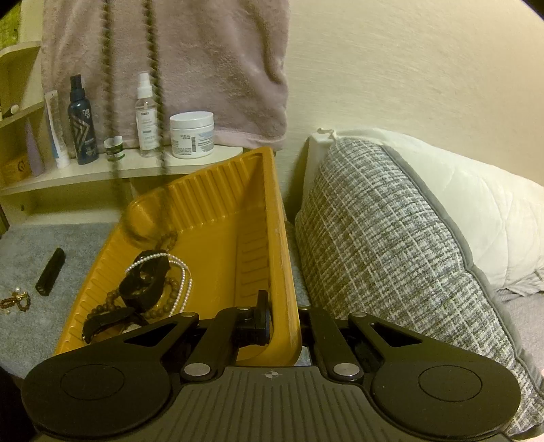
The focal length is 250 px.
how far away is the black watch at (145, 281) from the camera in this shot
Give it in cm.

22.1 cm

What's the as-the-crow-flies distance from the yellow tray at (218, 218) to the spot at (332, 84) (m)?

0.294 m

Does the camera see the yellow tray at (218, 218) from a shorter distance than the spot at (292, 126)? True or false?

true

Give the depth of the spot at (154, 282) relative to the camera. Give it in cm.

22.1 cm

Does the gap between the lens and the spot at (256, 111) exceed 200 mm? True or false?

true

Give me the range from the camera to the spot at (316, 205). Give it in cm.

29.0 cm

